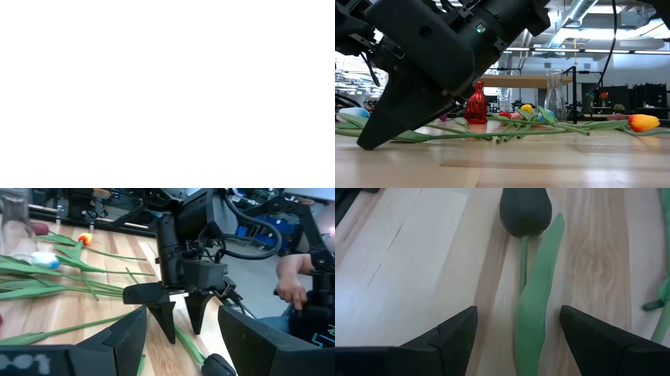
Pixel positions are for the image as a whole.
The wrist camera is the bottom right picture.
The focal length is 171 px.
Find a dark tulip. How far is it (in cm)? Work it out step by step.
Pixel: (526, 211)
Endpoints: (499, 213), (551, 213)
Size in the image = 551 - 499 = 52 px
Real size ≈ 3.5 cm
Depth = focal length * real size / size in the image = 171 * 3.5 / 52 = 11.5 cm
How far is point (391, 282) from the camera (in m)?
0.118
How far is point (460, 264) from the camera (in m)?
0.122
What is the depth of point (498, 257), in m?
0.123
